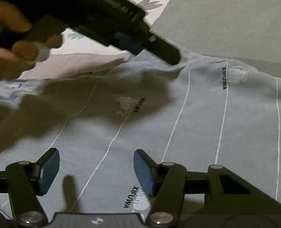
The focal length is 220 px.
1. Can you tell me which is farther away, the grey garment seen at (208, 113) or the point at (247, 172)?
The grey garment seen at (208, 113).
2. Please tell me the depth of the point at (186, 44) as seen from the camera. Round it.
0.28 m.
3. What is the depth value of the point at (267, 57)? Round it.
0.23 m.
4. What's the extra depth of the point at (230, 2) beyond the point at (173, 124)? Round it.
0.16 m.
